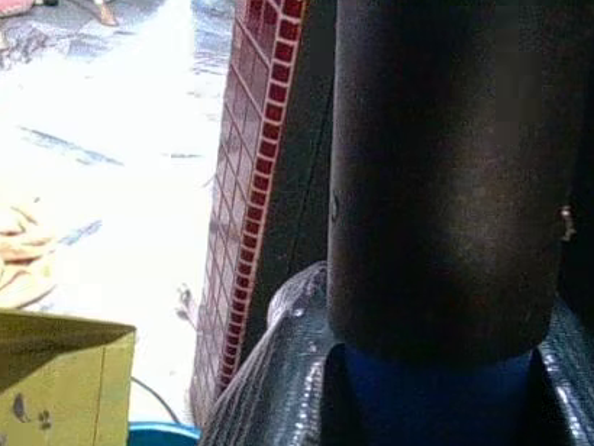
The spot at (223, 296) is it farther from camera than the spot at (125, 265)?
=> no
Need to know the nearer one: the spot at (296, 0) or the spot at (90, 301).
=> the spot at (296, 0)
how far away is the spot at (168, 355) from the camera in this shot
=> ~1.033 meters
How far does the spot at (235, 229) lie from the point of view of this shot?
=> ~0.647 meters
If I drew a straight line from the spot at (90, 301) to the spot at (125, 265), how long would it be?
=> ~0.112 meters
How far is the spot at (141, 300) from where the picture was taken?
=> ~1.129 meters
